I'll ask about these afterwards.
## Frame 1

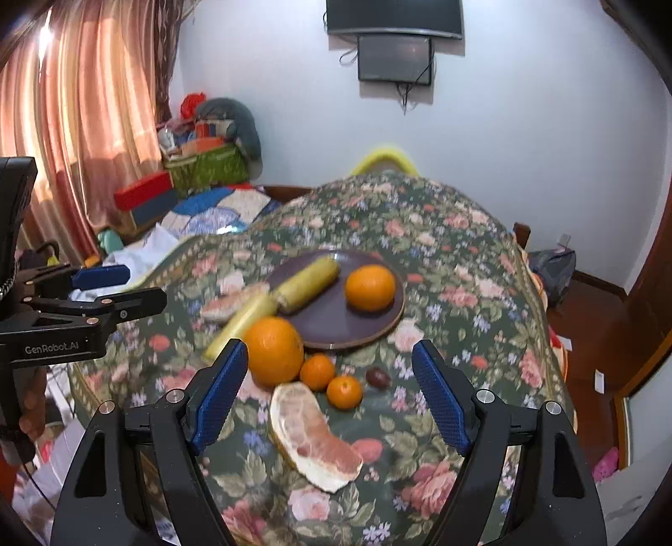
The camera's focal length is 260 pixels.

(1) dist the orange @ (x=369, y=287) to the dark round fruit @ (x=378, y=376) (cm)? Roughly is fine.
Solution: 11
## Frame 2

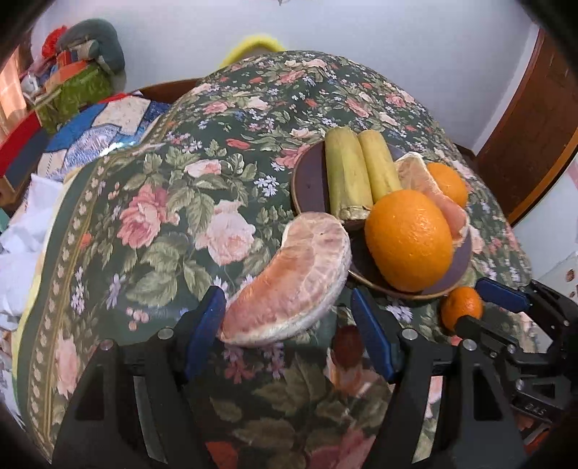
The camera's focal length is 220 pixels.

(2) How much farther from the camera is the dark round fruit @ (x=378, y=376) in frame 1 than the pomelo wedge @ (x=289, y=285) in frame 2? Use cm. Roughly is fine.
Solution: 13
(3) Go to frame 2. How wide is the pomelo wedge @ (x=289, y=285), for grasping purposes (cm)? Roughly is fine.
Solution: 4
